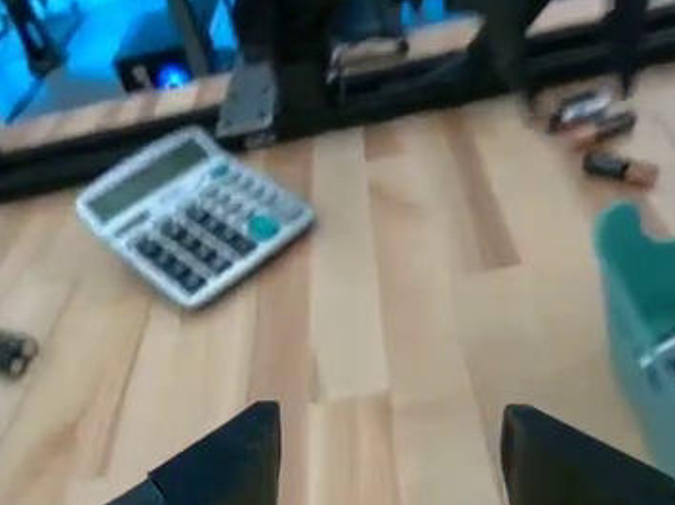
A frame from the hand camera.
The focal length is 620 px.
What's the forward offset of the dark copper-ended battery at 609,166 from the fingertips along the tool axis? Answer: 13.0 in.
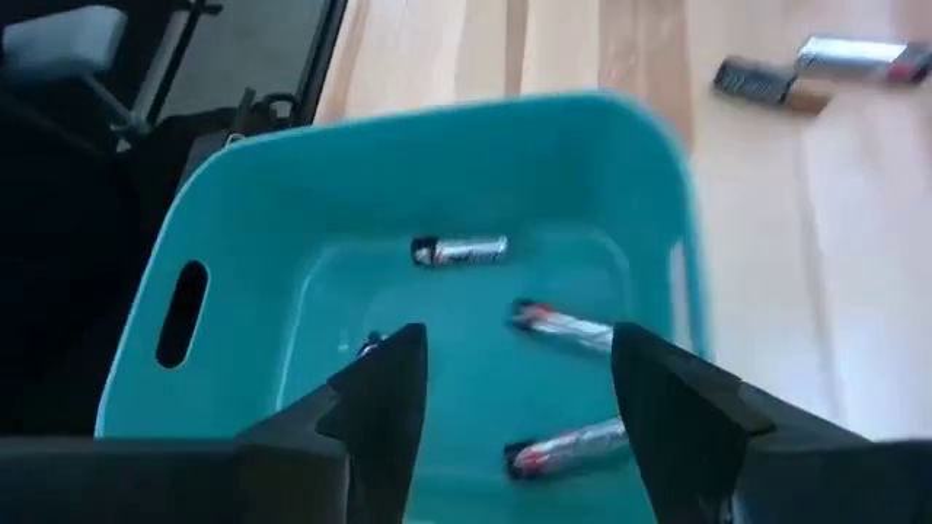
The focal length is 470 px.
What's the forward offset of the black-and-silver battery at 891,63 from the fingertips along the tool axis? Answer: 4.8 in.
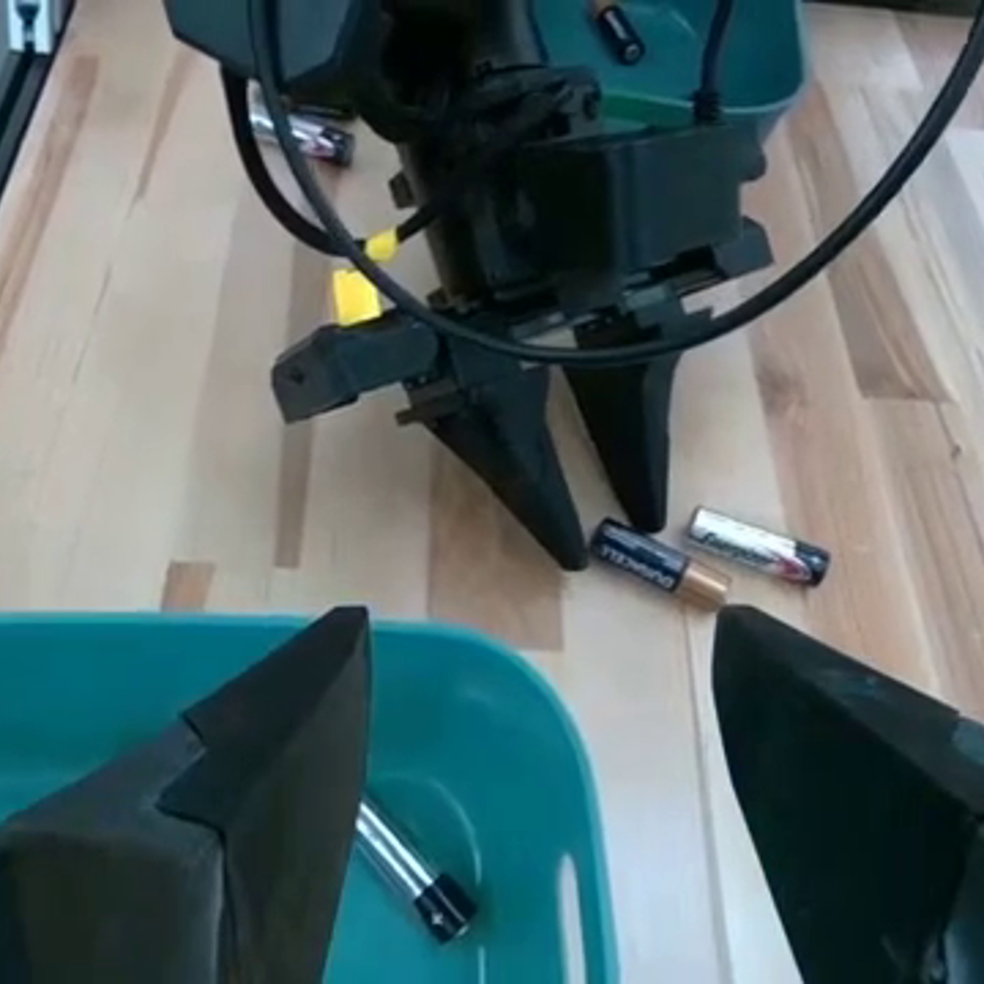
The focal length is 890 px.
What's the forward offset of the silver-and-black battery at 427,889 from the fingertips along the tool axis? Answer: 3.7 in.
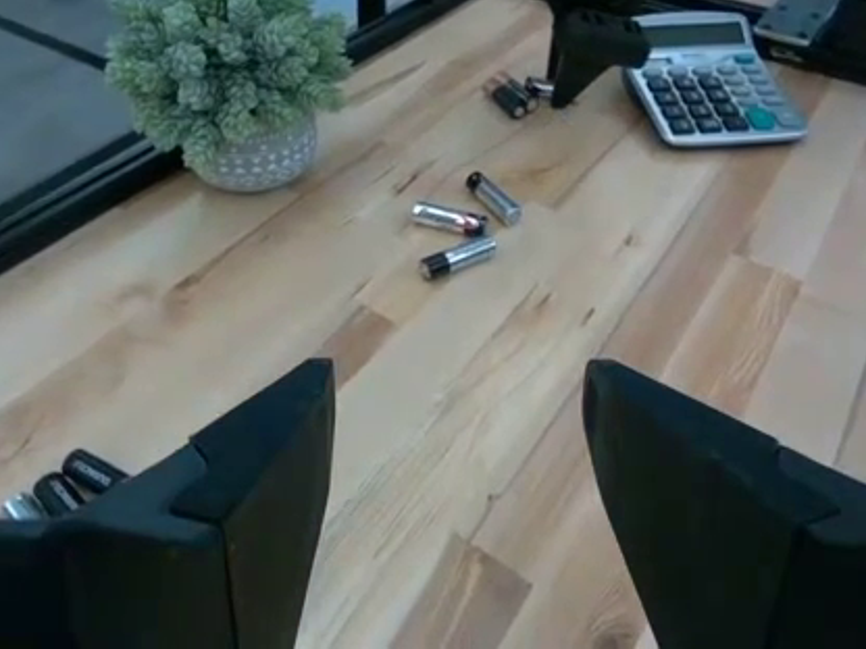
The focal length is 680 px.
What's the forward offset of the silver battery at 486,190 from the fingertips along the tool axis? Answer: 14.4 in.
